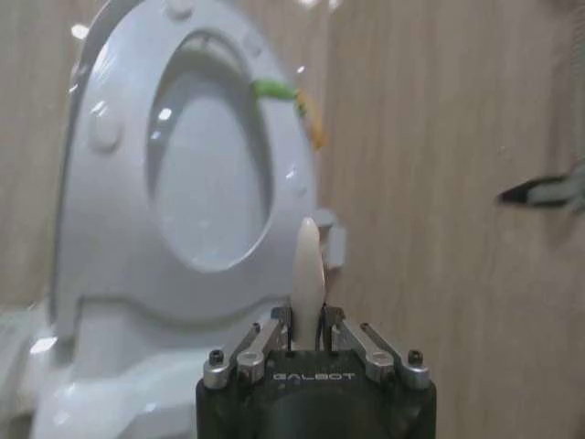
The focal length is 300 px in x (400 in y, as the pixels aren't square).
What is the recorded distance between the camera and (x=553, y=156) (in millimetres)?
509

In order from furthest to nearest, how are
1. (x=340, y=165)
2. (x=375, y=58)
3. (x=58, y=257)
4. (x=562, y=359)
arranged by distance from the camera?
(x=340, y=165) > (x=375, y=58) > (x=562, y=359) > (x=58, y=257)

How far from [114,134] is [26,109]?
0.414 meters

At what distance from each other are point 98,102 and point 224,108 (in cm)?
22.6

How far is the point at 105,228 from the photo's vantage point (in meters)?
0.373

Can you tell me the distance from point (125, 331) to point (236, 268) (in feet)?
0.538

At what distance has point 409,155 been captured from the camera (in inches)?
29.60

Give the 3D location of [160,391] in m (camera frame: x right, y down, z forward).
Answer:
(-0.188, 0.175, 0.411)

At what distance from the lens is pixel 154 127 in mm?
481

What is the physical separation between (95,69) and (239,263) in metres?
0.278

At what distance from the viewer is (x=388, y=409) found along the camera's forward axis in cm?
11.1

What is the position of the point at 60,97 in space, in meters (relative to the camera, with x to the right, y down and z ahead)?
(-0.513, -0.208, 0.646)

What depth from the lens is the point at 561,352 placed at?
0.479 m

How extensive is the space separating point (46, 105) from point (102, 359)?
19.30 inches

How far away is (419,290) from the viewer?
69.9 cm

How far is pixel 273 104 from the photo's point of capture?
544 mm

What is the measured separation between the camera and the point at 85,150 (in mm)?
362

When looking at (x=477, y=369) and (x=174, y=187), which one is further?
(x=477, y=369)

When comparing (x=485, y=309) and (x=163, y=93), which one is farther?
(x=485, y=309)

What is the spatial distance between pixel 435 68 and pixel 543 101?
0.243 metres

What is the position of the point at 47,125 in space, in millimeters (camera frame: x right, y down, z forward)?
(-533, -158, 634)

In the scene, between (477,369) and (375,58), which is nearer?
(477,369)

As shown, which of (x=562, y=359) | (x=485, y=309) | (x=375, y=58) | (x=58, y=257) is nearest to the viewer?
(x=58, y=257)
